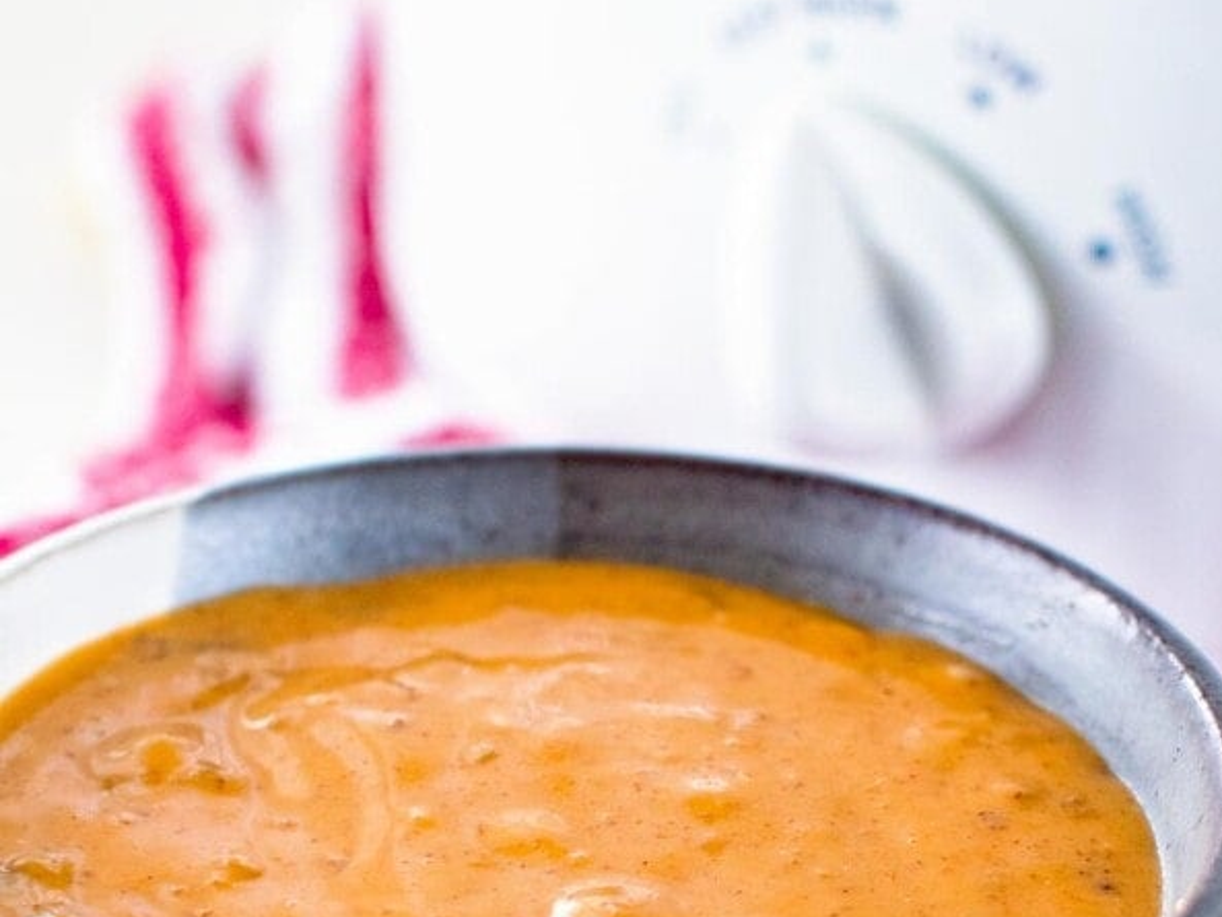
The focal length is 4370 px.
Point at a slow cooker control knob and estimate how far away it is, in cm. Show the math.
Position in the image: (872, 291)
Edges: (765, 118), (971, 439)
Apparent size = sqrt((971 - 765)^2 + (439 - 118)^2) = 381 px
Real size ≈ 4.3 cm
Distance from the camera = focal length * real size / apparent size = 4370 * 4.3 / 381 = 49.3 cm
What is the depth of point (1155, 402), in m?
0.50
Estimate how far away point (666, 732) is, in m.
0.42
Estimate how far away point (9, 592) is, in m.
0.41
